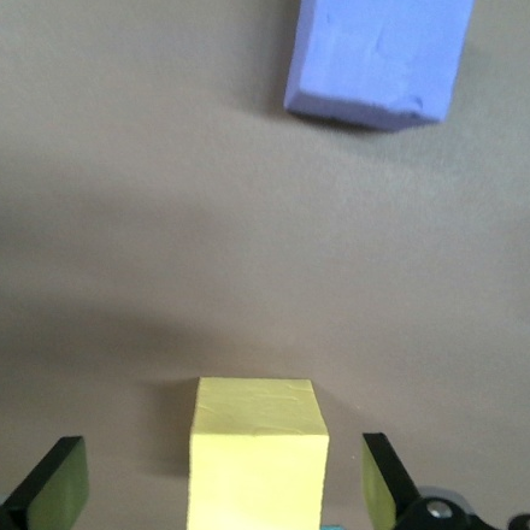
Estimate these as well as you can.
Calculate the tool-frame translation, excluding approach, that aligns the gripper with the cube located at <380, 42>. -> Right: 5.9 centimeters, up: 14.6 centimeters.
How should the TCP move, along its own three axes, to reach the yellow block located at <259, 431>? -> Right: 1.3 centimeters, down: 2.0 centimeters, forward: 4.9 centimeters.
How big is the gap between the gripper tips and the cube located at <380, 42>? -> Approximately 16.1 centimeters.
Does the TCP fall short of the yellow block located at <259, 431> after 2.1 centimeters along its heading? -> Yes.
